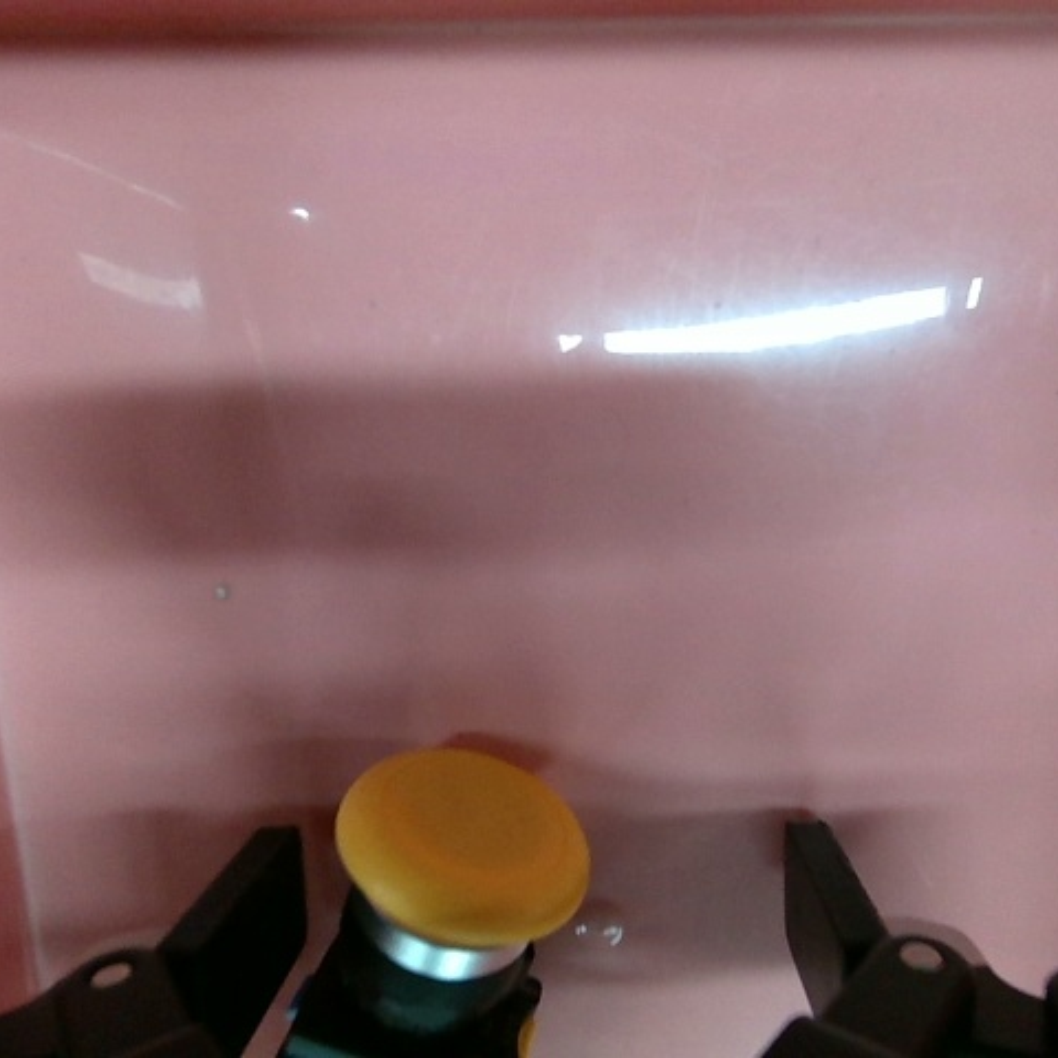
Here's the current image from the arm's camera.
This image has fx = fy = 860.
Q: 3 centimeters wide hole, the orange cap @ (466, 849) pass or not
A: no
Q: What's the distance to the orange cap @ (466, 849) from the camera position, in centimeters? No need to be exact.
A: 13
